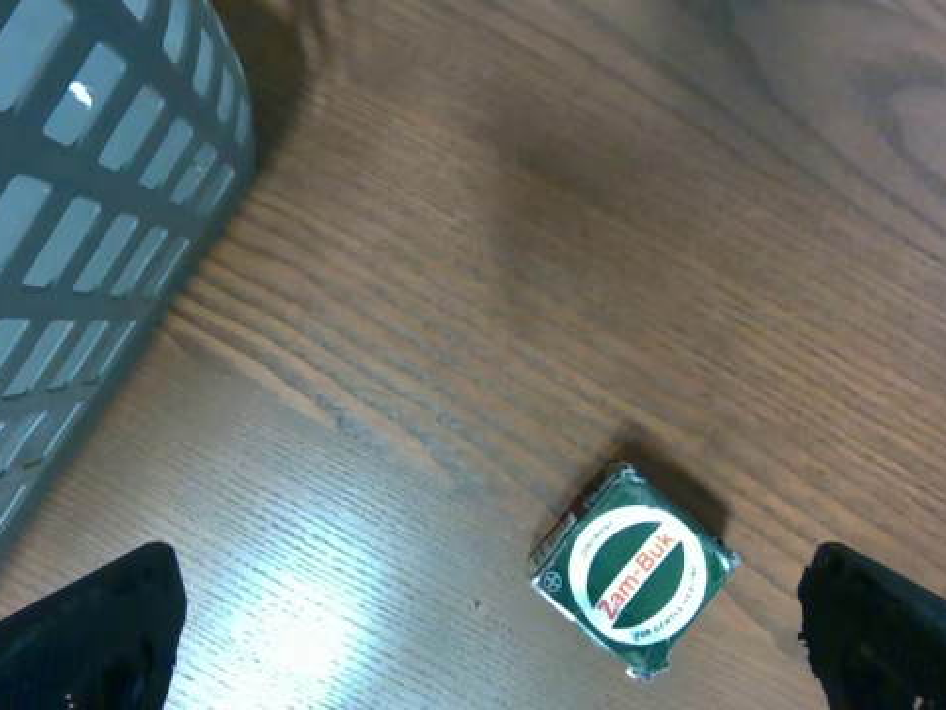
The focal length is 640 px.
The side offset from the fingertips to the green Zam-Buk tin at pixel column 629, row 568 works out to six centimetres right.
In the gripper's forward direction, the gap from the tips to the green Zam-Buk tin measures thirteen centimetres.
